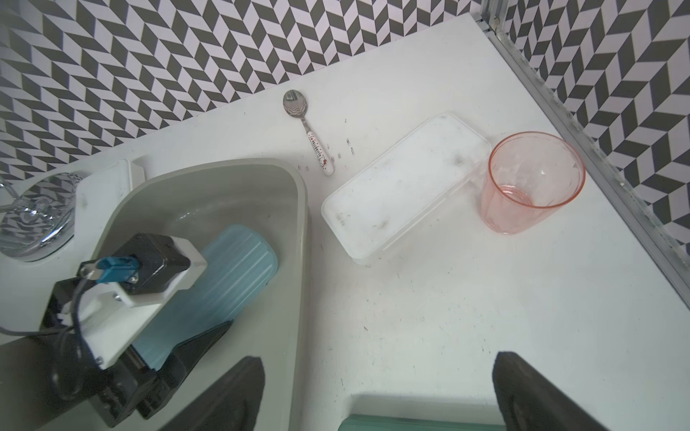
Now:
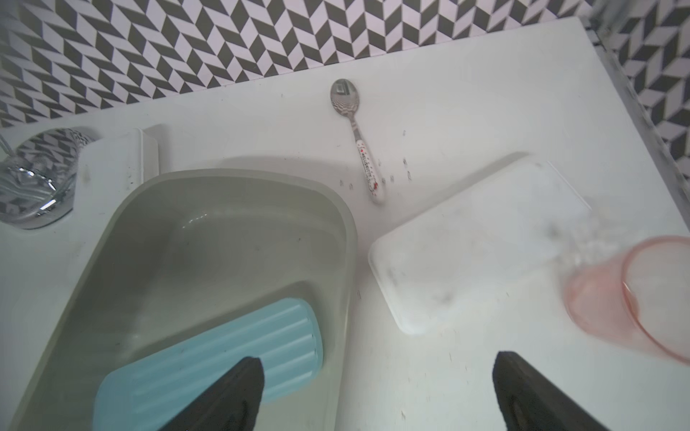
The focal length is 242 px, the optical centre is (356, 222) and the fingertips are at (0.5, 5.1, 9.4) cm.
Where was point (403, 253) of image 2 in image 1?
[347, 201]
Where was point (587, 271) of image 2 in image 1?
[487, 183]
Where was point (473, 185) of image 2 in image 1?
[397, 142]
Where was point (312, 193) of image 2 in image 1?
[269, 170]
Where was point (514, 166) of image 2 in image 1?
[426, 122]
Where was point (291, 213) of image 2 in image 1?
[259, 197]
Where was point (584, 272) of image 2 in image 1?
[486, 185]
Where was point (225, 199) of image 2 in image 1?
[203, 195]
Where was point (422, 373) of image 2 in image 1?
[377, 292]
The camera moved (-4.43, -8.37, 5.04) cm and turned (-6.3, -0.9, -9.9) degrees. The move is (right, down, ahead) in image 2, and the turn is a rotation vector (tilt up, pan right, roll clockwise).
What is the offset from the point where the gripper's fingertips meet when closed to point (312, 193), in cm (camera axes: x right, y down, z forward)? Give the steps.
In image 1: (269, 170)
Lens distortion: small
Corrected for the turn = (269, 170) rotated by (6.3, 0.9, 9.9) degrees = (283, 127)
Shift in y = 127 - 193 = -66 px
Pixels from centre = 127 - 222 = -95 px
Depth = (focal length * move down - pixels from centre * move ahead) / shift = (242 * (-8.37) - (-95) * 5.04) / (-66) = (-2025.54 - (-478.8)) / (-66) = -1546.74 / (-66) = 23.4 cm
Right of the camera: about -4.4 cm
Down from the camera: about -2.6 cm
Offset = (right, down, depth) - fingertips = (-4.4, -2.6, 23.4) - (0.5, 5.1, 9.4) = (-4.9, -7.7, 14.0) cm
Between the fingers? no
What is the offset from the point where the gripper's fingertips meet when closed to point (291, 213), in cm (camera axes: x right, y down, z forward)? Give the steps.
In image 1: (259, 197)
Lens distortion: small
Corrected for the turn = (259, 197) rotated by (6.3, 0.9, 9.9) degrees = (269, 154)
Shift in y = 154 - 213 = -59 px
Pixels from centre = 154 - 222 = -68 px
Depth = (focal length * move down - pixels from centre * move ahead) / shift = (242 * (-8.37) - (-68) * 5.04) / (-59) = (-2025.54 - (-342.72)) / (-59) = -1682.82 / (-59) = 28.5 cm
Right of the camera: about -7.8 cm
Down from the camera: about -0.9 cm
Offset = (right, down, depth) - fingertips = (-7.8, -0.9, 28.5) - (0.5, 5.1, 9.4) = (-8.3, -6.0, 19.1) cm
Between the fingers? no
